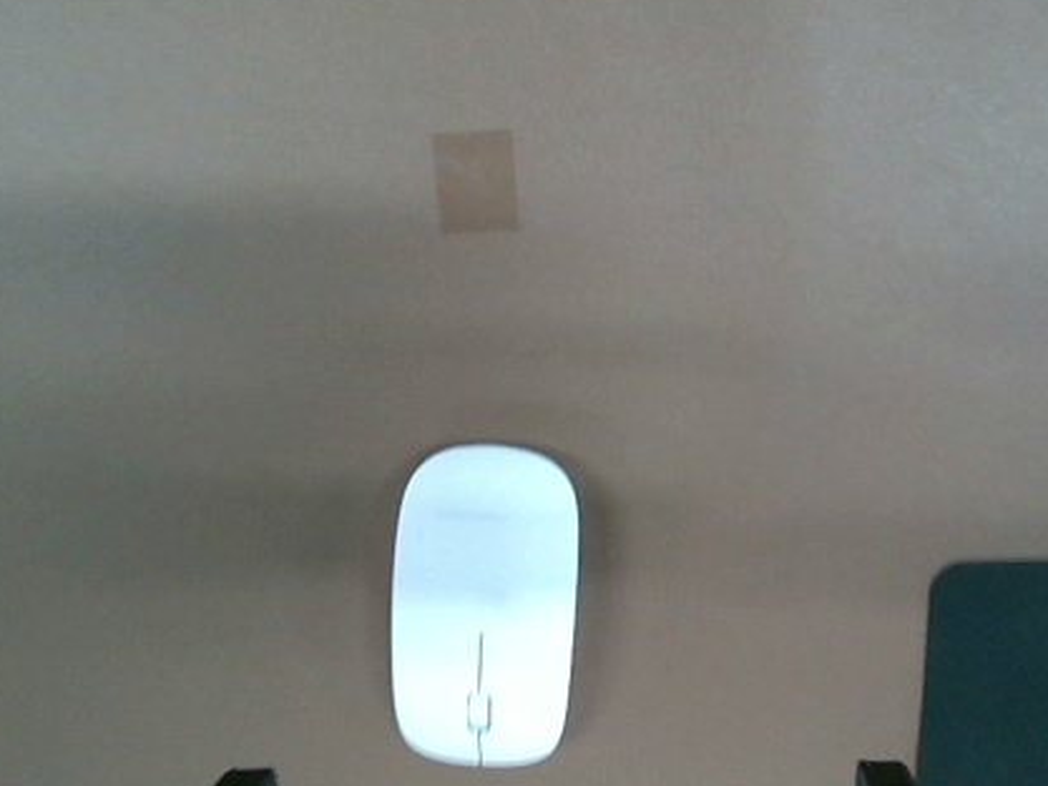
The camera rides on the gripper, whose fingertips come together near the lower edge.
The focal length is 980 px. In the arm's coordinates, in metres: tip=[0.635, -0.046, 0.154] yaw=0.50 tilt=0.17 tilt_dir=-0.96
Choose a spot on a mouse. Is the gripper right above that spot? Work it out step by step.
Mouse: at (488, 518)
Going straight down, the gripper lands at: (592, 476)
Gap right in the image ≈ -0.033 m
Gap up in the image ≈ -0.009 m
Image right, in the arm's axes = (cos(yaw), sin(yaw)) = (cos(0.50), sin(0.50)) = (0.878, 0.479)
Image up, in the arm's axes = (-sin(yaw), cos(yaw)) = (-0.479, 0.878)
Move = gap right · image right + gap up · image up = -0.033 · (0.878, 0.479) + (-0.009) · (-0.479, 0.878) = (-0.025, -0.024) m
Target = tip + move = (0.635, -0.046) + (-0.025, -0.024) = (0.610, -0.070) m
Length of the move = √((-0.025)² + (-0.024)²) = 0.035 m
Lined up (within 0.02 m)? 0.035 ≥ 0.02, so no
